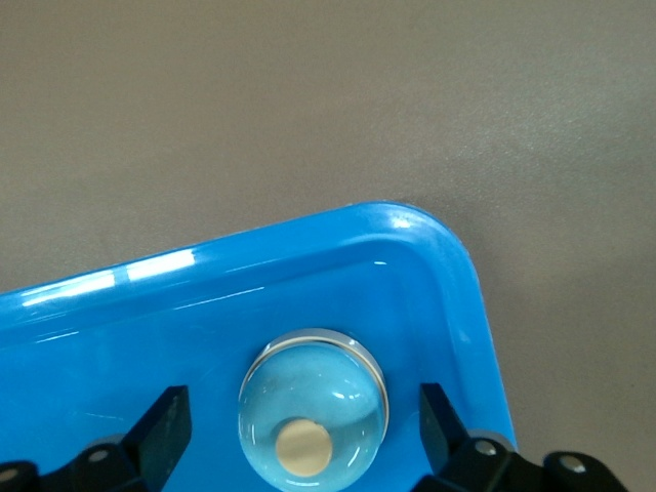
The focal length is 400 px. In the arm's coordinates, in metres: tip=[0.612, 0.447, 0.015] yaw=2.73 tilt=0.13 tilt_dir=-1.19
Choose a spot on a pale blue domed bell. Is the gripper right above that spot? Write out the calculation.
Pale blue domed bell: at (313, 402)
Spot straight below the gripper: (304, 391)
Gap right in the picture ≈ 0.006 m
Gap up in the picture ≈ 0.005 m, ignoring height (the point only appears below the landing spot because of the viewpoint)
Picture right, in the arm's axes = (cos(yaw), sin(yaw)) = (cos(2.73), sin(2.73)) = (-0.916, 0.400)
Picture up, in the arm's axes = (-sin(yaw), cos(yaw)) = (-0.400, -0.916)
Move = gap right × picture right + gap up × picture up = 0.006 × (-0.916, 0.400) + 0.005 × (-0.400, -0.916) = (-0.007, -0.002) m
Target = tip + move = (0.612, 0.447) + (-0.007, -0.002) = (0.605, 0.445) m
Length of the move = √((-0.007)² + (-0.002)²) = 0.007 m
Lined up (within 0.02 m)? 0.007 < 0.02, so yes
